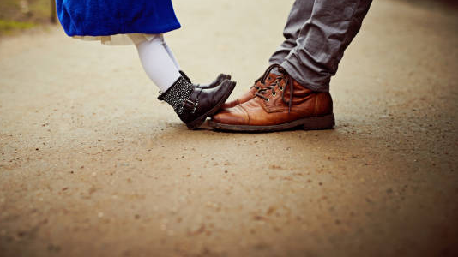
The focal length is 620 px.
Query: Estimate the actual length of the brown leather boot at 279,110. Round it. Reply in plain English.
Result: 1 ft or so.
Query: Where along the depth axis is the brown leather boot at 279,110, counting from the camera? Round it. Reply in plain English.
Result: Roughly 5 ft.
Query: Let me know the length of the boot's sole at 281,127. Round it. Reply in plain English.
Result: Estimated 1 ft.
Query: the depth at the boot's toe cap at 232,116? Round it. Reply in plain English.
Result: Around 5 ft.
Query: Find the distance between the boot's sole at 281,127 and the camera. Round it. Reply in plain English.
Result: I'd estimate 5 ft.
